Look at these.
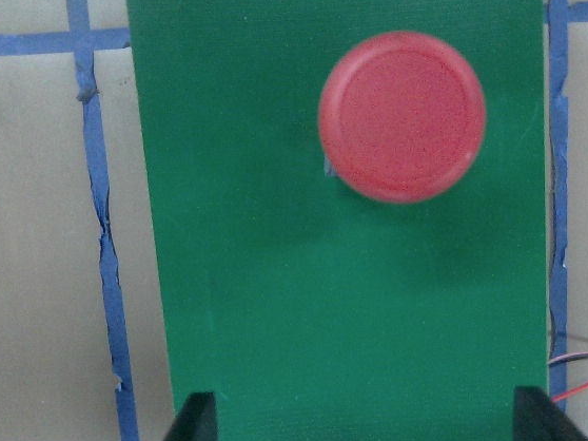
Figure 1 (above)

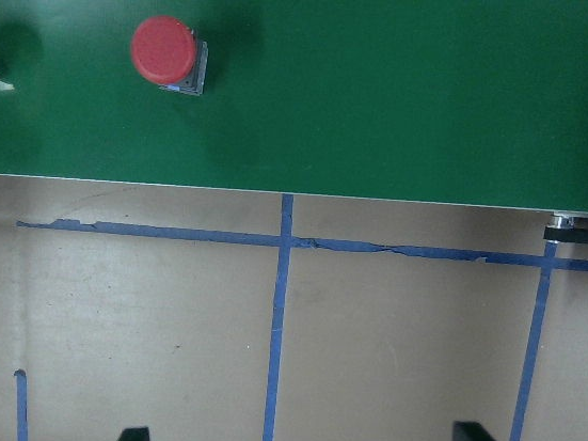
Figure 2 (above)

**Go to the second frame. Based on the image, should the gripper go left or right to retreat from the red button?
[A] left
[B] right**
B

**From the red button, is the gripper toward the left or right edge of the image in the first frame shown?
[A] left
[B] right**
A

